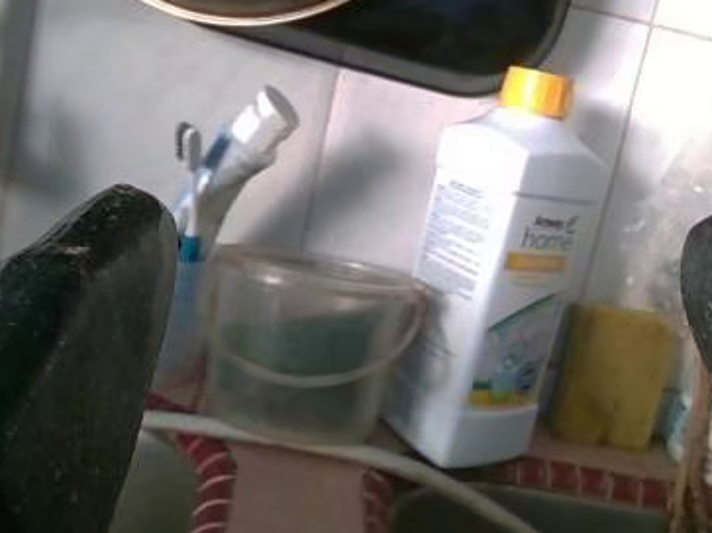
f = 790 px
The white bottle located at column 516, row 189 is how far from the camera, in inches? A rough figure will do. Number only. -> 16
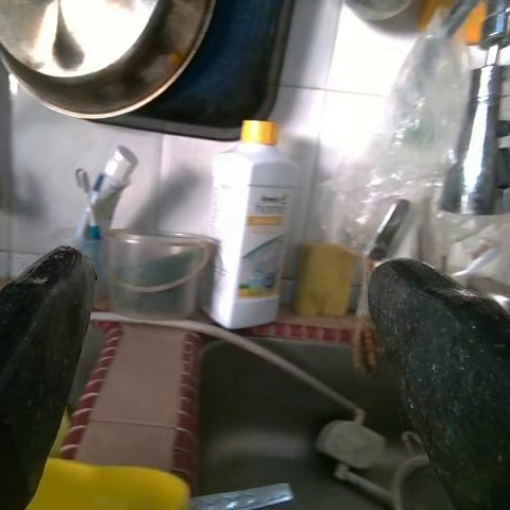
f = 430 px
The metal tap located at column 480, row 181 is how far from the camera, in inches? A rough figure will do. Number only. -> 13
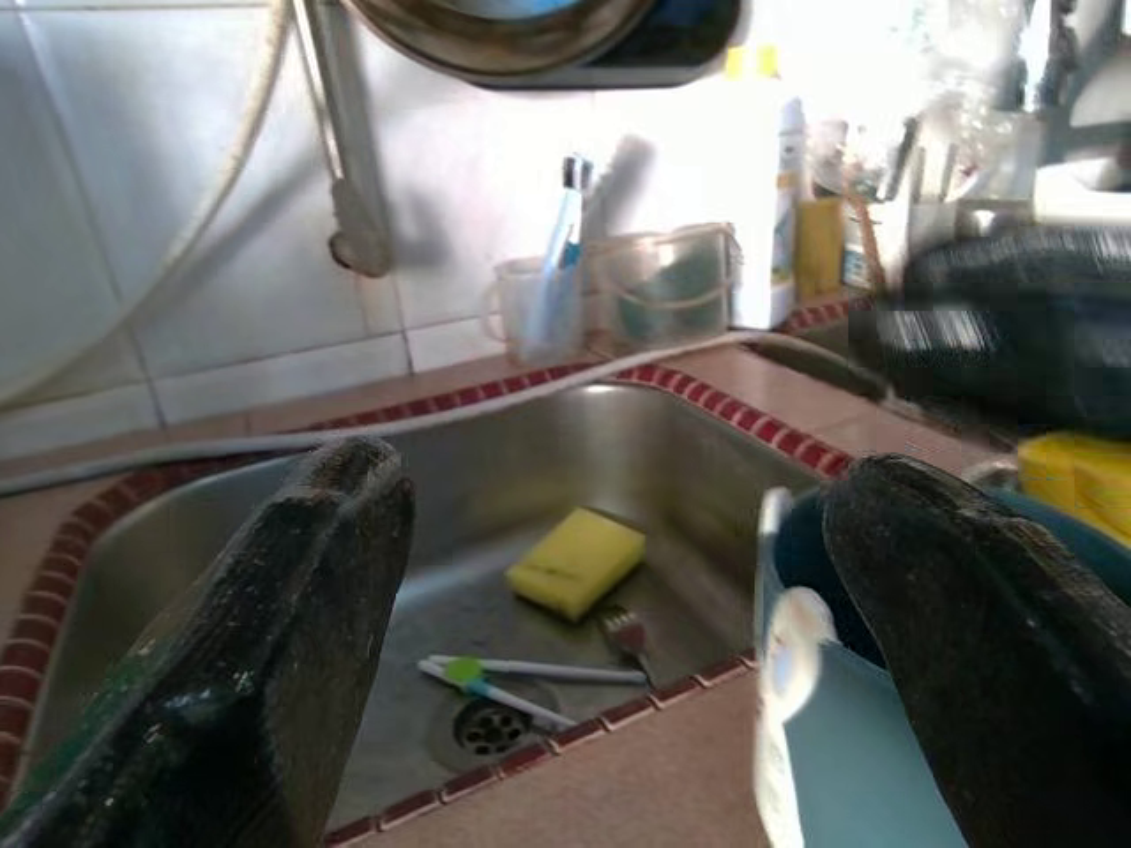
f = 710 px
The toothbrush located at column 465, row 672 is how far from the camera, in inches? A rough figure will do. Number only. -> 19
